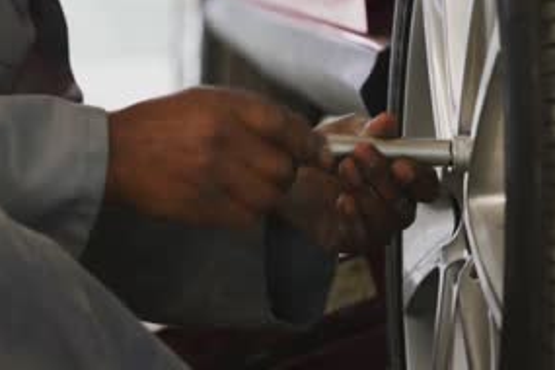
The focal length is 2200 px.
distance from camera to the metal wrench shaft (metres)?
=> Approx. 1.48 m.
